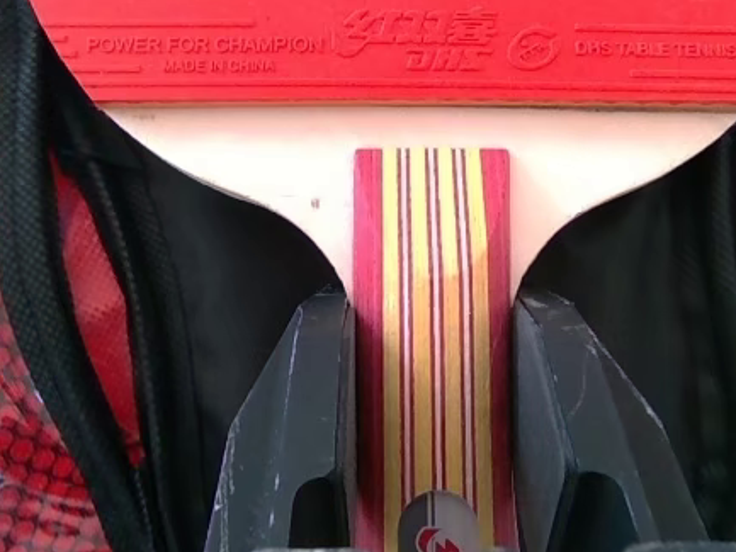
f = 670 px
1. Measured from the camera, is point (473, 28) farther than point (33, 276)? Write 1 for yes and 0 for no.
0
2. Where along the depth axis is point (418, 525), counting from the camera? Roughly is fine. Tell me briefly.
10 centimeters from the camera.
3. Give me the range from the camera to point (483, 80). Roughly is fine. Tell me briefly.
11 centimeters, roughly.
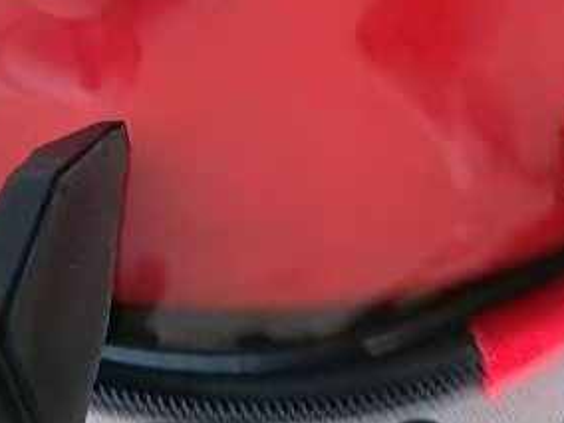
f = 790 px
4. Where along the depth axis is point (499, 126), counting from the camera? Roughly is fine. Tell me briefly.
13 centimeters from the camera.
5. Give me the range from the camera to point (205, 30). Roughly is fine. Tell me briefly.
14 centimeters, roughly.
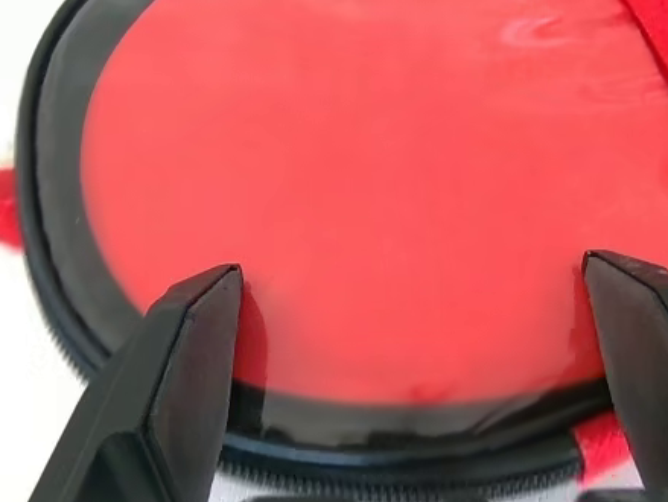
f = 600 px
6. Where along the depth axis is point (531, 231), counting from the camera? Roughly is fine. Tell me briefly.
13 centimeters from the camera.
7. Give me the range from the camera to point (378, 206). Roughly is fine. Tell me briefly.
14 centimeters, roughly.
